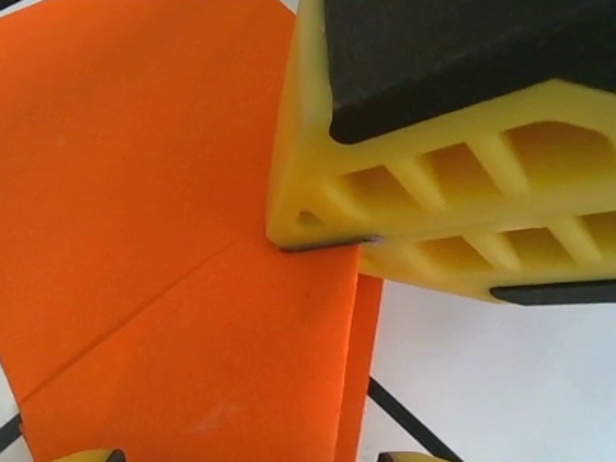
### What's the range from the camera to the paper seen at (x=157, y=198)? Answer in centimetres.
around 14.3 cm

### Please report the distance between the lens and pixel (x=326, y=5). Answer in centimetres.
around 8.3 cm

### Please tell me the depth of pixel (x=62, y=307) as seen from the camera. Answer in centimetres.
around 12.4 cm

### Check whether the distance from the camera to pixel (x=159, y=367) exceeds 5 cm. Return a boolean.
true

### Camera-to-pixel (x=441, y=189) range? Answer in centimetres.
around 8.0 cm

